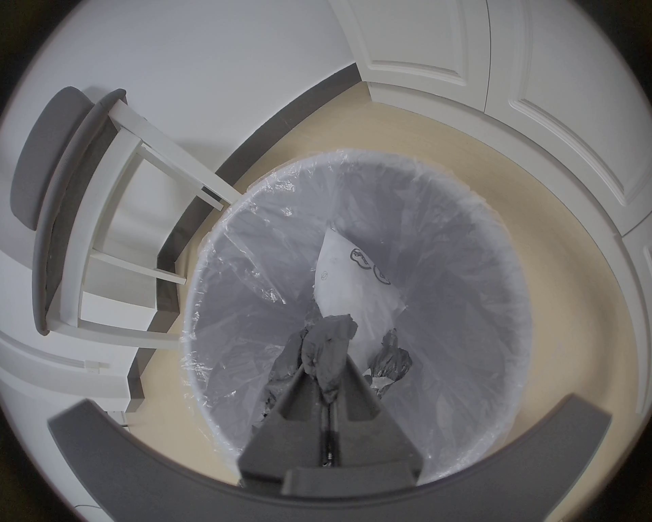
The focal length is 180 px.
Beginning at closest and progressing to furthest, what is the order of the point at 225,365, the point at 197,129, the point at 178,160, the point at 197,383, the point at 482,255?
the point at 482,255
the point at 197,383
the point at 225,365
the point at 178,160
the point at 197,129

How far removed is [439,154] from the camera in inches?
13.05

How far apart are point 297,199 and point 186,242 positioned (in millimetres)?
816

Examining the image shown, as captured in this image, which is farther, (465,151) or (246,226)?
(465,151)

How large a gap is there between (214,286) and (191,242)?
28.81 inches

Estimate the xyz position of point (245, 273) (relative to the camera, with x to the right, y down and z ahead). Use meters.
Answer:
(-0.075, 0.011, 0.156)

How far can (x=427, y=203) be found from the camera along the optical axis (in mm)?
90

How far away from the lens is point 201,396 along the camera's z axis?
0.097 metres

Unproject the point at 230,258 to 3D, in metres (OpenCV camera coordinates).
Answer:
(-0.084, -0.003, 0.145)

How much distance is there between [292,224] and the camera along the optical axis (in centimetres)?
14.9

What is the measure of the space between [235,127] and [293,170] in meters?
0.640

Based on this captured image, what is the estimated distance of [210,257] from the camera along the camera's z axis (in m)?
0.136

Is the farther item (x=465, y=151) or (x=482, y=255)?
(x=465, y=151)

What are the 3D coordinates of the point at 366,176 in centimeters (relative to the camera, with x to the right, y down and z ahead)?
(2.7, -5.5, 10.5)

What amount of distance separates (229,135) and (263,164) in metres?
0.175

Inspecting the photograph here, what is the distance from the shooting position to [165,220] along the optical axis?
1.816 feet

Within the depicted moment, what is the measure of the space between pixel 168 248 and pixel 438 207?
0.945 m

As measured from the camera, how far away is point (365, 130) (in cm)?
44.7

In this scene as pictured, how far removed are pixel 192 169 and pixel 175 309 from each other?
597 millimetres

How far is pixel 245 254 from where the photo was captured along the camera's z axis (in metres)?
0.150

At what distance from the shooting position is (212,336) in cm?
13.0

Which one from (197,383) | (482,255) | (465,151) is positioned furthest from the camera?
(465,151)

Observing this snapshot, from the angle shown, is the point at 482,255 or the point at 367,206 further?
the point at 367,206
